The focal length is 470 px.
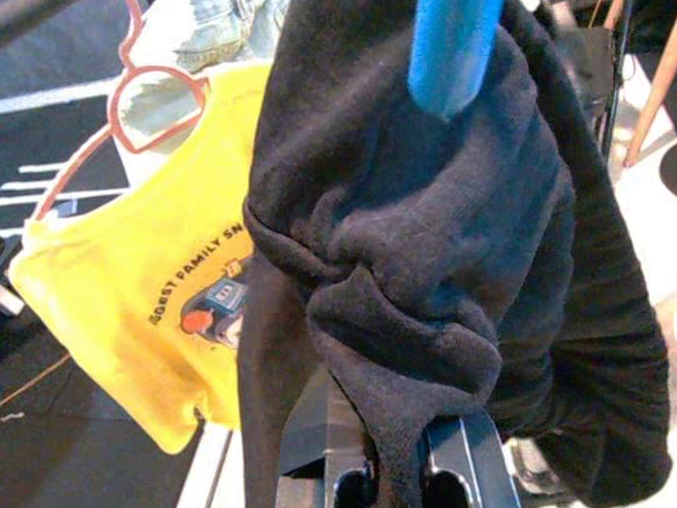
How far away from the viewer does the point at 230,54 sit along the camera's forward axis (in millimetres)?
506

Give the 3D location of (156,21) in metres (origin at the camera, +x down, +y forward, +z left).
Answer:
(-0.245, 0.482, 0.192)

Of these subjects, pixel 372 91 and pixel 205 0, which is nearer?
pixel 372 91

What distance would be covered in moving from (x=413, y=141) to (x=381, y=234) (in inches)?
0.74

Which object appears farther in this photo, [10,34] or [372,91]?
[10,34]

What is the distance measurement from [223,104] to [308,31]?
1.216 feet

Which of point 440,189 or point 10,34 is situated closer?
point 440,189

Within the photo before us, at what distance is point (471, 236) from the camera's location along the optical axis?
3.00 inches

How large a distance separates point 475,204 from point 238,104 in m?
0.402

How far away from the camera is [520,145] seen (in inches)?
3.13

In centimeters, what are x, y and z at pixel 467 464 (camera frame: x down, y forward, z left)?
(3.0, 6.6, -1.9)

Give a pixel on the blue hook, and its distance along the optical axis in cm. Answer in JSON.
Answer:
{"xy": [457, 39], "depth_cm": 6.4}

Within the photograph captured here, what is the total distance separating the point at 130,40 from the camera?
14.80 inches

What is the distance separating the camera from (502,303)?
0.087 meters

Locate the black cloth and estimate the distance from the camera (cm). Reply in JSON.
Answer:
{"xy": [428, 270], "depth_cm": 7.1}

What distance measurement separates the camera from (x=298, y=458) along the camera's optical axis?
6.9 centimetres

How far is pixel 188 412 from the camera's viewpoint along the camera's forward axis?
0.522 meters

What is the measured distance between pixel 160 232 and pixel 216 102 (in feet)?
0.436

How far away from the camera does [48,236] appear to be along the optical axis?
382 millimetres
